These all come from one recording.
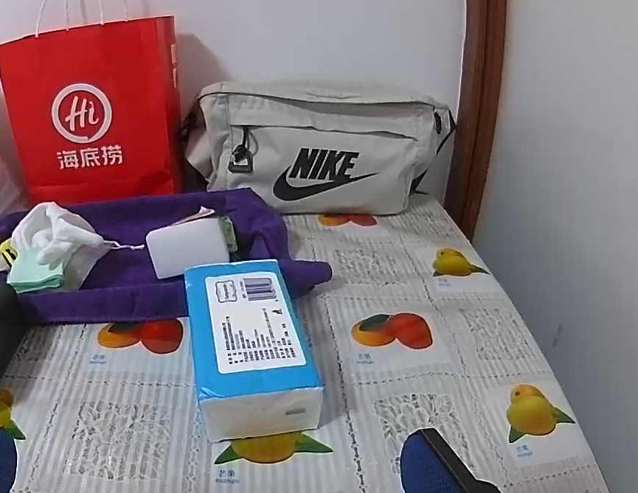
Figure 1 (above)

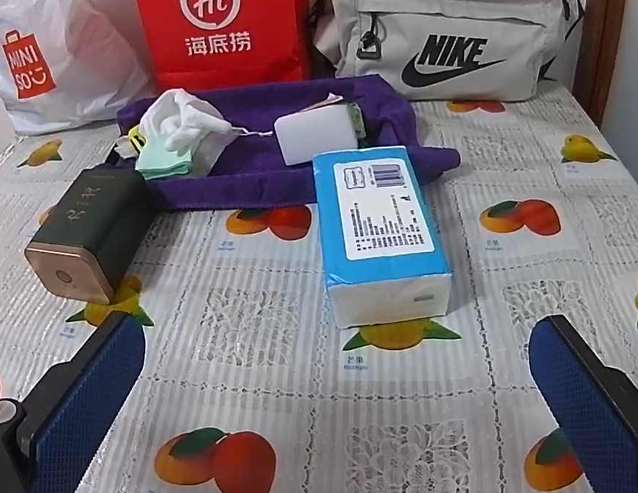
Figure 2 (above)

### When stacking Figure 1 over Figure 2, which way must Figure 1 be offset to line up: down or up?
Up.

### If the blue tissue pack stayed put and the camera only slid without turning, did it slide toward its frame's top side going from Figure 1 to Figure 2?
No.

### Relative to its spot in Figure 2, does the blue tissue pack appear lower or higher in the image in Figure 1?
Lower.

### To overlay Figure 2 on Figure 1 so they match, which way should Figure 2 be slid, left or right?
Left.

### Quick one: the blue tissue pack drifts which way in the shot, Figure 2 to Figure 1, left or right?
Left.

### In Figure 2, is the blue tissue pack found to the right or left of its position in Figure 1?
Right.

